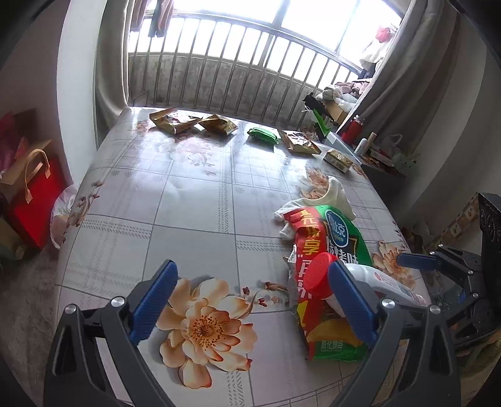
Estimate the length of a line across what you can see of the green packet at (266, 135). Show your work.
True size ≈ 7.2 cm
Edge pixels: (248, 130), (278, 139)
Size in the image = √((278 - 248)² + (139 - 130)²) = 31 px
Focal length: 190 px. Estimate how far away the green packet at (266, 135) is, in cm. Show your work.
Depth = focal length × true size / size in the image = 190 × 7.2 / 31 = 44.1 cm
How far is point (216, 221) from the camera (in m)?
0.236
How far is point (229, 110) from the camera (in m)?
1.824
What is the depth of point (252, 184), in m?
0.308
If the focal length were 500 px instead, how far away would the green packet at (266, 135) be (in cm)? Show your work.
Depth = focal length × true size / size in the image = 500 × 7.2 / 31 = 116.1 cm
